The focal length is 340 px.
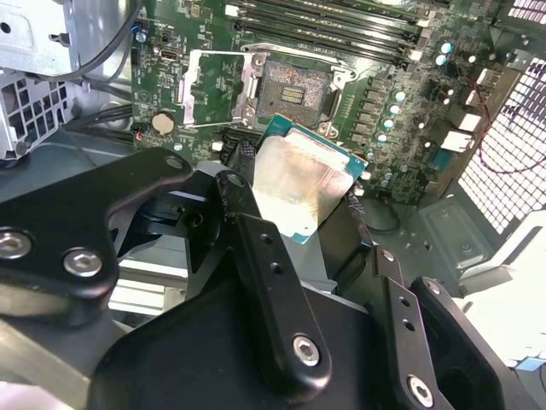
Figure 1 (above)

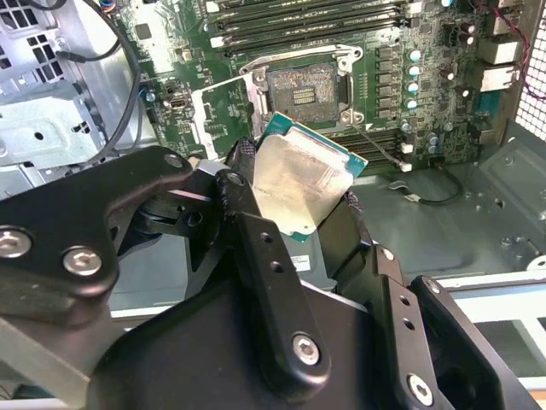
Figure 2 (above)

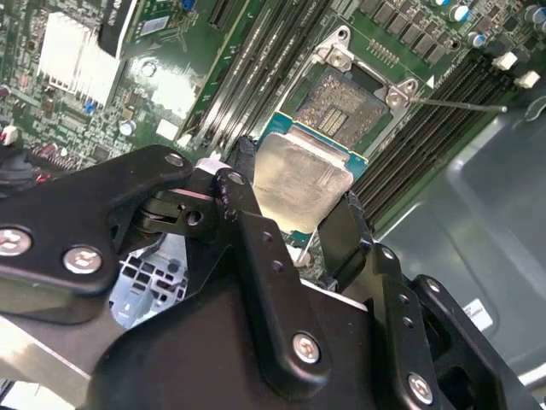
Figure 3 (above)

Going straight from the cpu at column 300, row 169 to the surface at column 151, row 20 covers 0.10 metres.
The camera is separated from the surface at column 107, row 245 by 0.07 metres.
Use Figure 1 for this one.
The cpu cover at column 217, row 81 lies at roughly 0.30 metres from the camera.
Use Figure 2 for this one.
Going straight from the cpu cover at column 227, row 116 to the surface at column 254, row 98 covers 0.03 metres.
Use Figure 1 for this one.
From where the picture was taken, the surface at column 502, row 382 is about 0.08 metres away.
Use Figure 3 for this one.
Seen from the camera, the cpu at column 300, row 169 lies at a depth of 0.14 metres.
